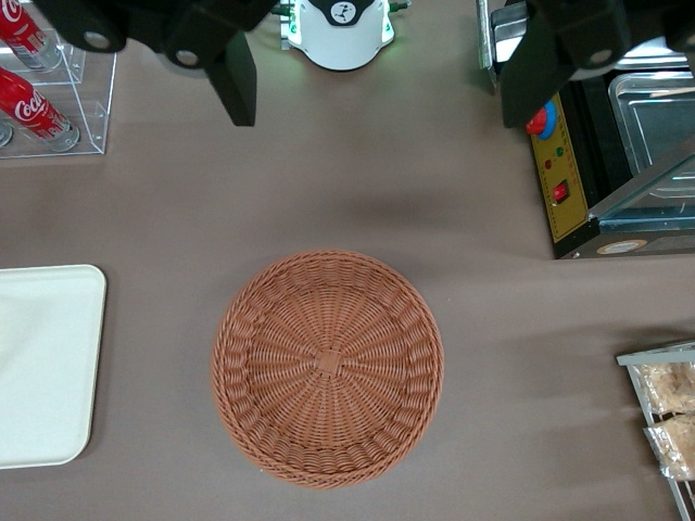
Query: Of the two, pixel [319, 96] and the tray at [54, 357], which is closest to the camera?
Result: Between pixel [319, 96] and the tray at [54, 357], the lens is nearest to the tray at [54, 357].
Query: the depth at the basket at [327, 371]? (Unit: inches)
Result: From the viewpoint of this photo, the basket at [327, 371] is 22.5 inches away.
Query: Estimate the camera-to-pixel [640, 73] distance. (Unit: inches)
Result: Pixel [640, 73] has a depth from the camera of 23.9 inches.
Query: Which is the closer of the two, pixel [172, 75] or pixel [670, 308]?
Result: The nearer to the camera, of pixel [172, 75] and pixel [670, 308], is pixel [670, 308].
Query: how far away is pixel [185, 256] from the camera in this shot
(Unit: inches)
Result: In camera coordinates, pixel [185, 256] has a depth of 24.8 inches.
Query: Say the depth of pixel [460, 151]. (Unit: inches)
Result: From the lens, pixel [460, 151] is about 27.3 inches away.
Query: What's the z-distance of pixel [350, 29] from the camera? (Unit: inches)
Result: The z-distance from the camera to pixel [350, 29] is 25.7 inches.
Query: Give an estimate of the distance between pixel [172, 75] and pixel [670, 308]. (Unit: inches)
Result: The actual distance between pixel [172, 75] and pixel [670, 308] is close to 34.7 inches.
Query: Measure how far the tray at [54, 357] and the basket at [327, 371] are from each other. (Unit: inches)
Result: The direct distance between the tray at [54, 357] and the basket at [327, 371] works out to 14.9 inches.
